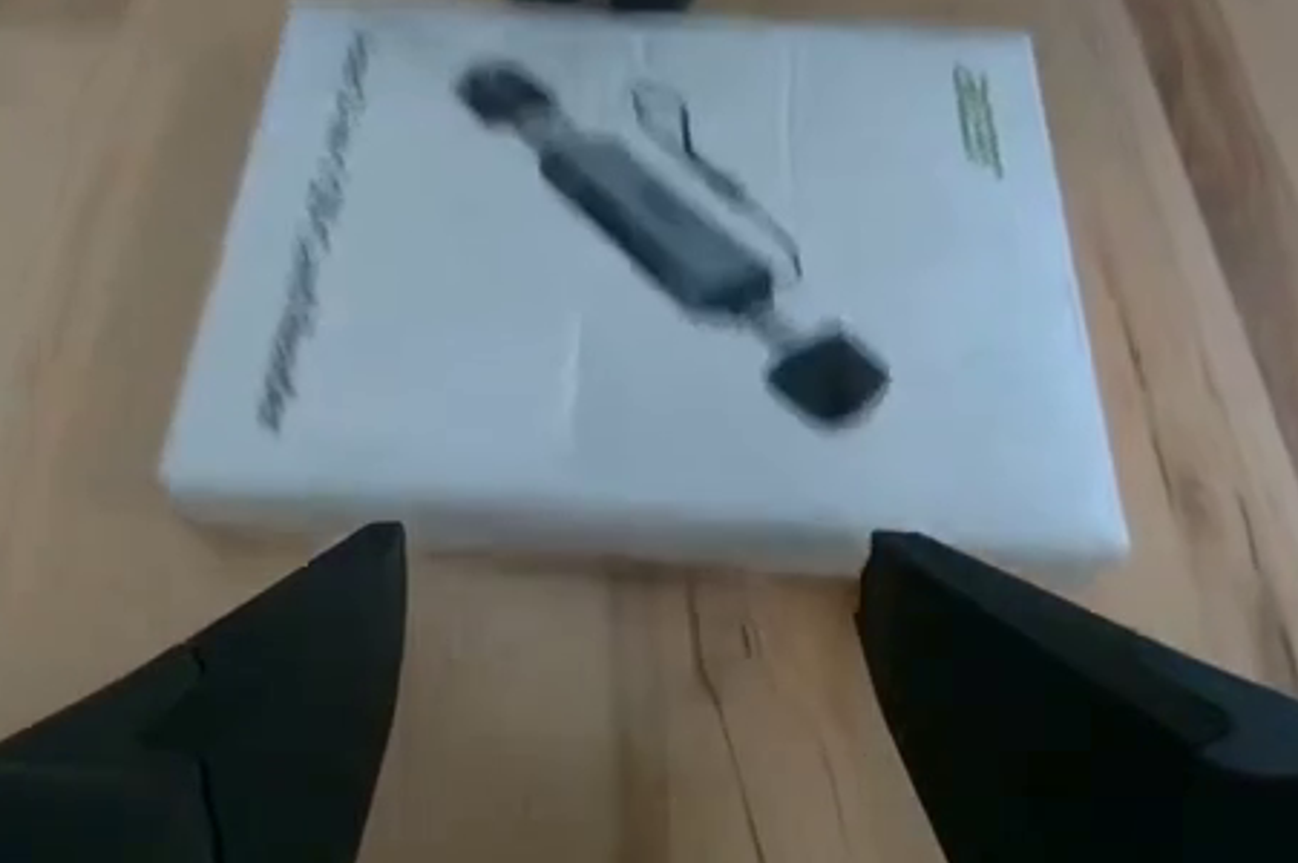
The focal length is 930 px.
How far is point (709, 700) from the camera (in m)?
0.115
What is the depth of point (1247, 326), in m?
0.138
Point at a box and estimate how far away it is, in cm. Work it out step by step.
Position in the image: (643, 309)
Edge pixels: (220, 268), (1080, 310)
Apparent size = √((1080 − 220)² + (310 − 268)²) = 861 px
Physical size ≈ 11.4 cm
Depth = focal length × physical size ÷ apparent size = 930 × 11.4 ÷ 861 = 12.3 cm
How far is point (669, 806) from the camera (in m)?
0.110
